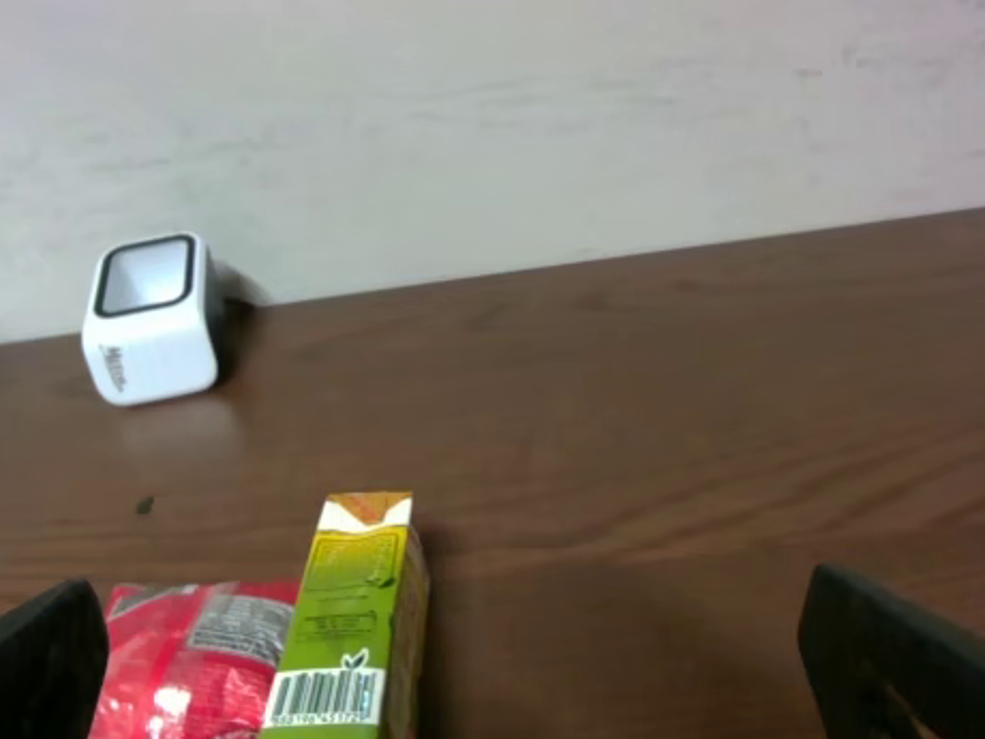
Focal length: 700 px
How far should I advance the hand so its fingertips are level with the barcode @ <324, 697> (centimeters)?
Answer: 8.3 cm
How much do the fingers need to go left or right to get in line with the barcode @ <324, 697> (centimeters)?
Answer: left by 3.6 cm
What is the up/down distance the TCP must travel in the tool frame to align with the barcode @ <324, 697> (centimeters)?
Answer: down by 10.7 cm
